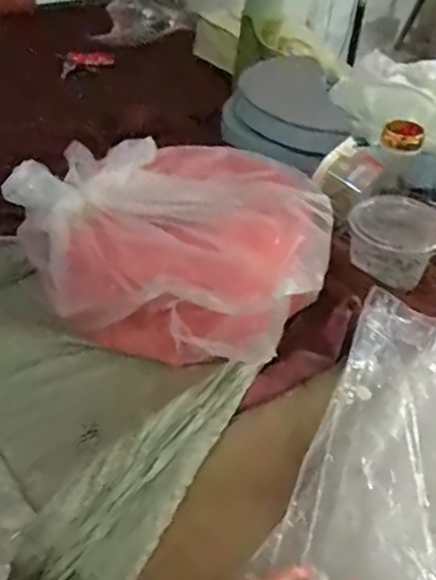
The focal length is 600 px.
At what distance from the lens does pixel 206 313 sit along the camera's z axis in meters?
0.561

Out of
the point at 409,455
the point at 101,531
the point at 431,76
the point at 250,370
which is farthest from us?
the point at 431,76

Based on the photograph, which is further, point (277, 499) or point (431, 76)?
point (431, 76)

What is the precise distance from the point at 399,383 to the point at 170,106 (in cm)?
98.4

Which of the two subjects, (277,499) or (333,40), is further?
(333,40)

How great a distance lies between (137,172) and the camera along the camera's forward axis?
64.1 centimetres

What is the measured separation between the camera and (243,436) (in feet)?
1.822

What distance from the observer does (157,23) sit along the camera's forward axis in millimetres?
1241

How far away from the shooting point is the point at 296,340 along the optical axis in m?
0.664

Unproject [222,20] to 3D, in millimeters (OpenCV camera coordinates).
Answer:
(10, -592, 1308)

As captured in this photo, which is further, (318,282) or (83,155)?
(83,155)

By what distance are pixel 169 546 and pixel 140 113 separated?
105.8 centimetres

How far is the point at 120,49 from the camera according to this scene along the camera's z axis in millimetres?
1185

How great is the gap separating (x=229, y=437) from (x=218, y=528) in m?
0.082

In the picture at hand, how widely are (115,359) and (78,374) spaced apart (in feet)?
0.135

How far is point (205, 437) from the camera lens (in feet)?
1.754

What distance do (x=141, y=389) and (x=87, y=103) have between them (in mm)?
812

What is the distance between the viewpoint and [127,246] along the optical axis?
54.6 centimetres

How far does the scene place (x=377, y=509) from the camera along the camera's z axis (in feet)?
1.637

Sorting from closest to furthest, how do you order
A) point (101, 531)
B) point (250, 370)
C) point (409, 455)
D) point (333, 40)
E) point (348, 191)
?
point (101, 531) < point (409, 455) < point (250, 370) < point (348, 191) < point (333, 40)

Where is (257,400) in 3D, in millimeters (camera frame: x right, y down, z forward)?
(38, 108, 581)

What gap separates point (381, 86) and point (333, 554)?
68.4 cm

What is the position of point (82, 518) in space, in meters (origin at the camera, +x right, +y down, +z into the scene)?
(-0.108, 0.182, 0.474)
